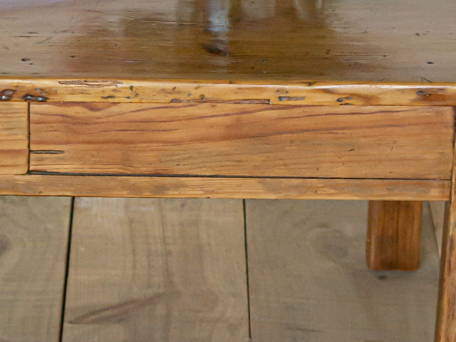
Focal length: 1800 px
the drawer front near (240, 141) distance from viewpoint (feet)	4.6
the spot at pixel (349, 155) depth estimate (feet)	4.6
the spot at pixel (336, 116) observed depth (feet)	4.6
